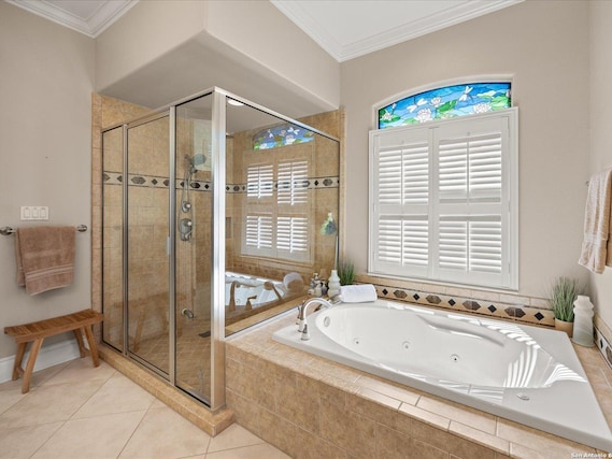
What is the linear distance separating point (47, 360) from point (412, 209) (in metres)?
3.17

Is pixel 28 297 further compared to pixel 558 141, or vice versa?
pixel 28 297

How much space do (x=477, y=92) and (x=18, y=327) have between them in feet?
12.6

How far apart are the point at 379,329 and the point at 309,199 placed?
1209mm

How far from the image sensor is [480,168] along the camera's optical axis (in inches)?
83.7

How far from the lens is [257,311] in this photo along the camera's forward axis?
7.09 ft

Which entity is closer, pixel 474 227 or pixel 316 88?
pixel 474 227

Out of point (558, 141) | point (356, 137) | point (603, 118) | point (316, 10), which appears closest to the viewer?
point (603, 118)

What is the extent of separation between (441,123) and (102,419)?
3.07m

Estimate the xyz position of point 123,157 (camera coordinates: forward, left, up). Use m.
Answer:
(2.49, 1.49, 0.59)

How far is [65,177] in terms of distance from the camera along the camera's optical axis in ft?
8.18

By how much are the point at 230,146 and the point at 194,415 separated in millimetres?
1624

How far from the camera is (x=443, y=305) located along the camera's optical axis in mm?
2290

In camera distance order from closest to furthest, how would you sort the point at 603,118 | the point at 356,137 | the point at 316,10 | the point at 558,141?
the point at 603,118
the point at 558,141
the point at 316,10
the point at 356,137

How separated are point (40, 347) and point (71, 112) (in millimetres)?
1842

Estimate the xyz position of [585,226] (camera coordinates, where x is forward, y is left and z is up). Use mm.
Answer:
(1394, -1392, 16)

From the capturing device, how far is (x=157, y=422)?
1.79 metres

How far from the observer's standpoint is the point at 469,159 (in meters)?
2.16

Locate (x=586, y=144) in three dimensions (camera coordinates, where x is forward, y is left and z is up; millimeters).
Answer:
(1792, -1797, 544)

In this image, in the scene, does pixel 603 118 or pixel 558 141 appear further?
pixel 558 141

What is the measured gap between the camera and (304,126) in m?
2.46

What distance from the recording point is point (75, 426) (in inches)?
70.1

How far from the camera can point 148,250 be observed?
229 cm
